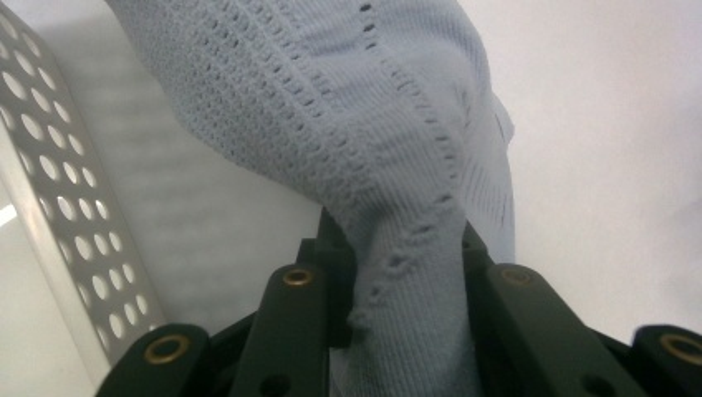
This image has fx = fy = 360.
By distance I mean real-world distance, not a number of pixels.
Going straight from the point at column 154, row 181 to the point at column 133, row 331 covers seventy-seven millimetres.
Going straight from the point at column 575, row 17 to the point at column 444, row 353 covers two hundred eighty-one millimetres.
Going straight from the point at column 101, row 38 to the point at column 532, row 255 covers two hundred eighty-one millimetres.
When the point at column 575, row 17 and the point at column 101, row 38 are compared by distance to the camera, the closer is the point at column 101, row 38.
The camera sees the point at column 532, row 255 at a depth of two hundred forty-two millimetres.
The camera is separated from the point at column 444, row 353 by seventy-one millimetres.
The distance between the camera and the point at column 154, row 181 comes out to one hundred eighty-four millimetres.
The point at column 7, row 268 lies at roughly one hundred sixty-six millimetres from the camera.
